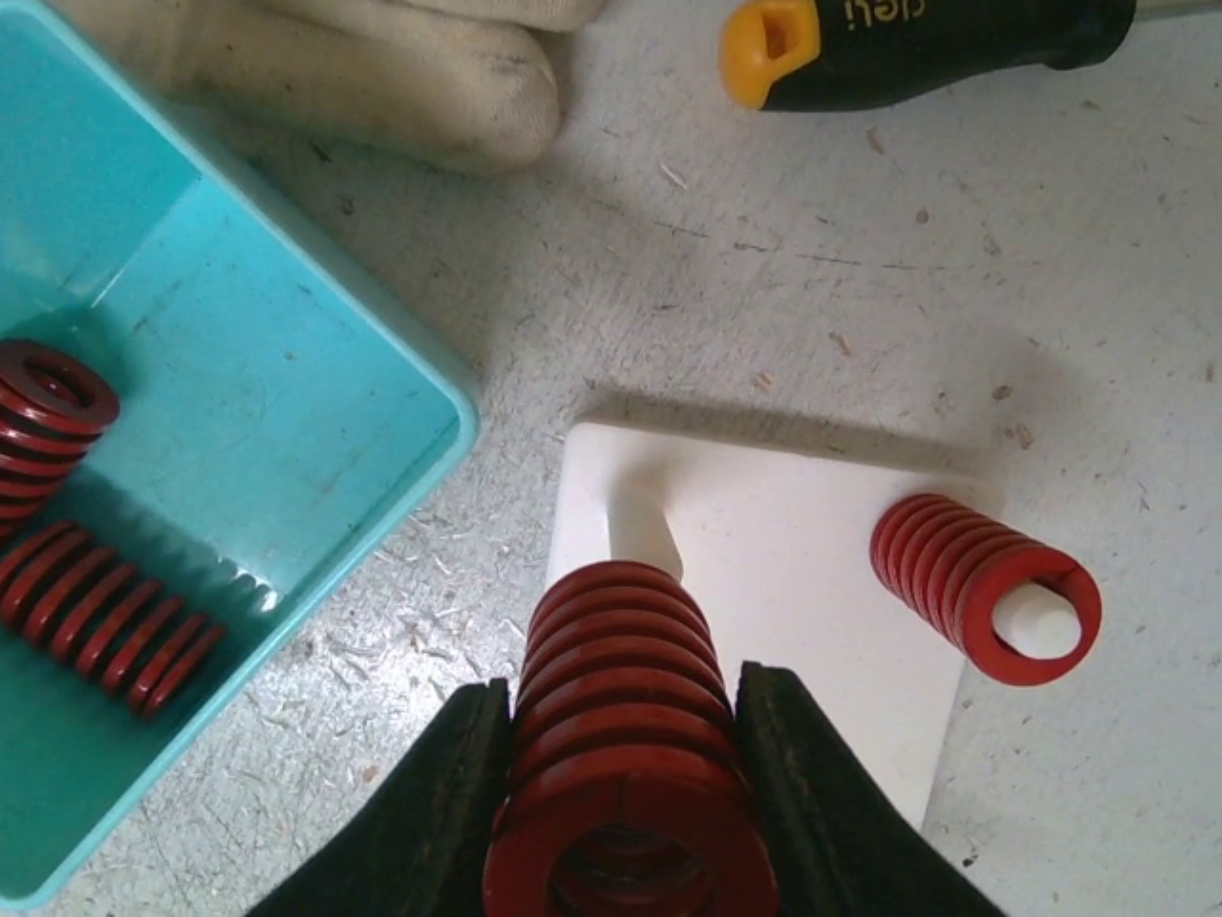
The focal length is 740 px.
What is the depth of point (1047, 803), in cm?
23.3
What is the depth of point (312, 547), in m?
0.208
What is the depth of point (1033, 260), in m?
0.203
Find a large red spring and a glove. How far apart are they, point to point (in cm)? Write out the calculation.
Large red spring: pixel (951, 562), depth ≈ 16.3 cm
Glove: pixel (447, 85), depth ≈ 17.3 cm
Gap in the image plane ≈ 15.8 cm
Depth gap = 17.3 - 16.3 = 1.0 cm
Total distance = sqrt(gap in the image plane^2 + depth gap^2) = sqrt(15.8^2 + 1.0^2) = 15.8 cm
